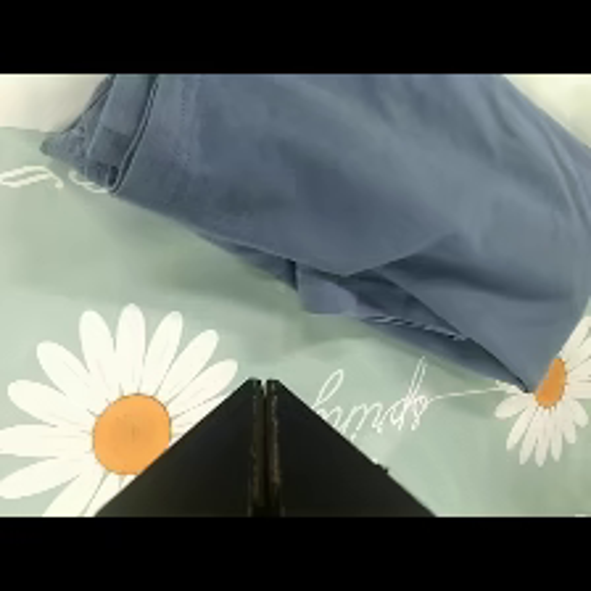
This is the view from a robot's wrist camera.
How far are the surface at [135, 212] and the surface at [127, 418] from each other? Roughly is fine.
4 inches
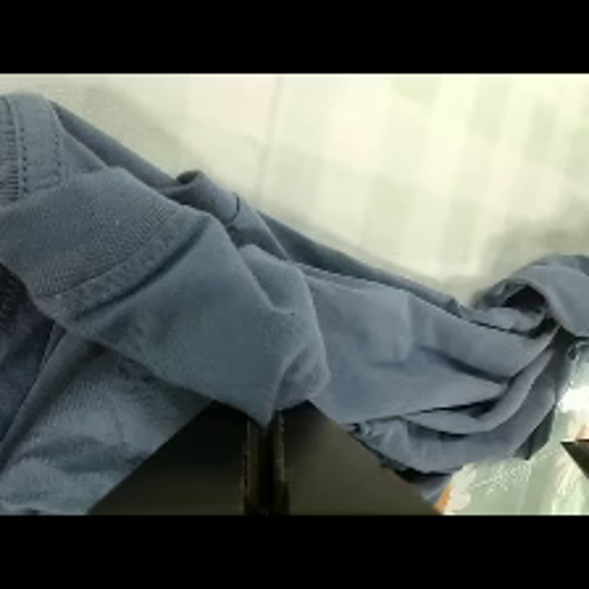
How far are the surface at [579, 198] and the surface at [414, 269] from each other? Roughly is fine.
9 inches
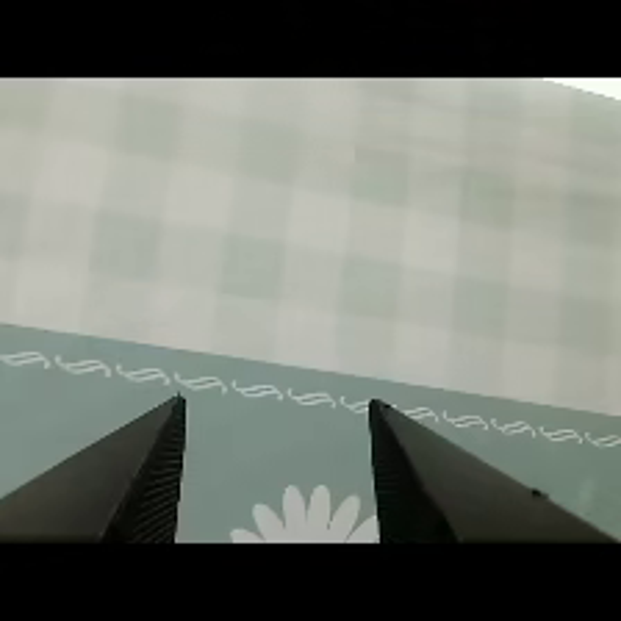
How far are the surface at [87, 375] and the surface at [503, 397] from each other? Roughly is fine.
10 inches
